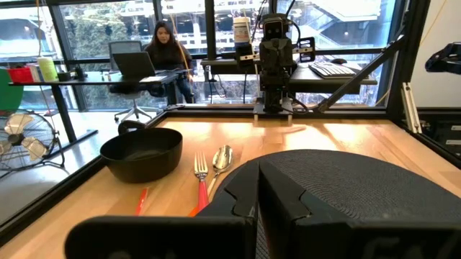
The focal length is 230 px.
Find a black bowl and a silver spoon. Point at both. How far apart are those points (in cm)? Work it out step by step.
Black bowl: at (151, 148), depth ≈ 56.5 cm
Silver spoon: at (223, 157), depth ≈ 49.8 cm
Gap across the image ≈ 17.8 cm
Depth gap = 56.5 − 49.8 = 6.7 cm
Straight-line distance = √(gap across the image² + depth gap²) = √(17.8² + 6.7²) = 19.0 cm
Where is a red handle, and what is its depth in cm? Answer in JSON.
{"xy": [202, 184], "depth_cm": 42.5}
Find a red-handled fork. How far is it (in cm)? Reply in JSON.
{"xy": [200, 167], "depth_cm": 48.4}
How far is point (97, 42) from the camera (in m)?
3.341
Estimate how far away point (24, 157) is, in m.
2.279
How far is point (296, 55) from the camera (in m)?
0.597
